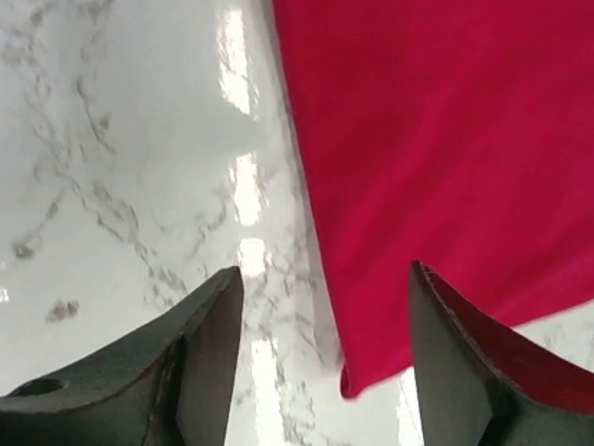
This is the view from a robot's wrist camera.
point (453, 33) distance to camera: 19.1 centimetres
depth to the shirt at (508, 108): 21.4 centimetres
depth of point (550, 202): 24.1 centimetres
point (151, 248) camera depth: 19.4 centimetres
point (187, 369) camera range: 9.2 centimetres
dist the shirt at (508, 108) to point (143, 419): 18.8 centimetres
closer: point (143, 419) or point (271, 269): point (143, 419)
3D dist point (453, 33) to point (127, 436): 17.1 centimetres
